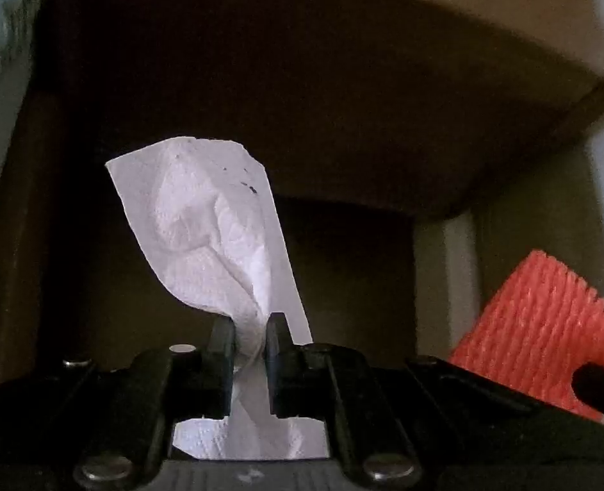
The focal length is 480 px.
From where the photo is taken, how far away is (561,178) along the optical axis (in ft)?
1.909

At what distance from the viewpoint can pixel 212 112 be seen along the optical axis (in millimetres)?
461

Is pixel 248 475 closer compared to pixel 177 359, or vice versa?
pixel 248 475

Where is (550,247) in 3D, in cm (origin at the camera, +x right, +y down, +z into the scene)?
(33.7, 0.7, 58.8)

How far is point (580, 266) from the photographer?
53.8cm

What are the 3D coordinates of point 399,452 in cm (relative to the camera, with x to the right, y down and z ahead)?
(1.5, 3.1, 6.6)

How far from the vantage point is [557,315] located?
0.871ft

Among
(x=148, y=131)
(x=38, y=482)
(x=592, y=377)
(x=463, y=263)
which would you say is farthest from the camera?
(x=463, y=263)

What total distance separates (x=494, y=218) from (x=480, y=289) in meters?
0.109

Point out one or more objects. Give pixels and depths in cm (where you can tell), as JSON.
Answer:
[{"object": "netting", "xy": [548, 322], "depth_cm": 26.6}, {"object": "dark brown wooden table", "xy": [318, 58]}, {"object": "crumpled white paper tissue", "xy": [208, 220]}]

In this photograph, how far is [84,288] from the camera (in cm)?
56.2

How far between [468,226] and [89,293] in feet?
1.868

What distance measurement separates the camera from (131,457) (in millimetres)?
61

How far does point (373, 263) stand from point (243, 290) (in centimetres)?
64.3

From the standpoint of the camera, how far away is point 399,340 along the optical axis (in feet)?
2.492

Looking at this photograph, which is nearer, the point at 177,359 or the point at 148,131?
the point at 177,359

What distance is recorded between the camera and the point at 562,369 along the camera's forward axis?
0.259m

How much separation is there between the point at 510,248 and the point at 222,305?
2.021 feet
